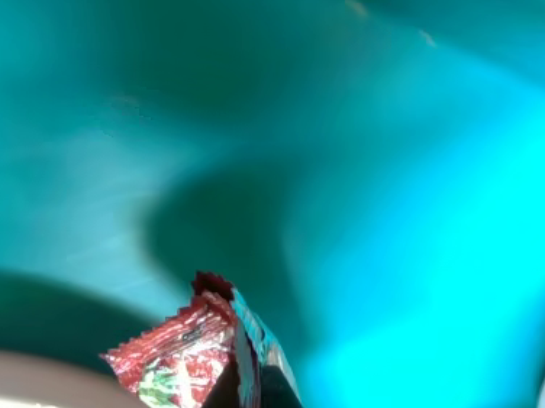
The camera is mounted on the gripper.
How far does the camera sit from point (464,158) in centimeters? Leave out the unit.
10.0

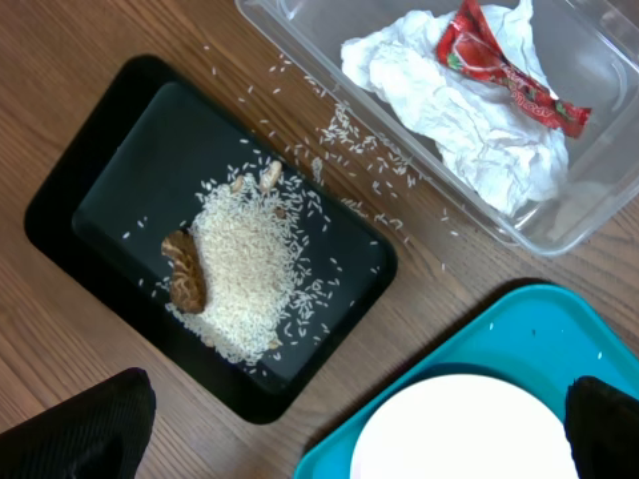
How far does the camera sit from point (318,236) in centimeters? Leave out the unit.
37.0

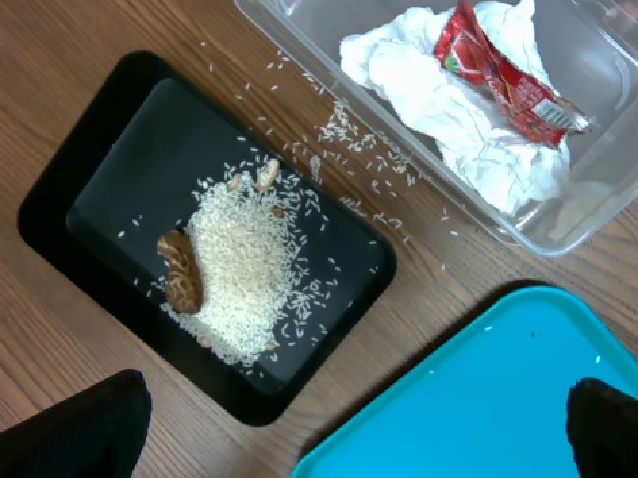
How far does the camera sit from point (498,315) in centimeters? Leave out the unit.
34.3

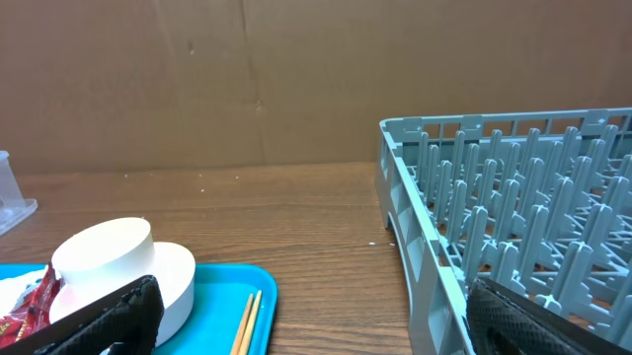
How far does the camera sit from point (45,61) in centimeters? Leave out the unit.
58.7

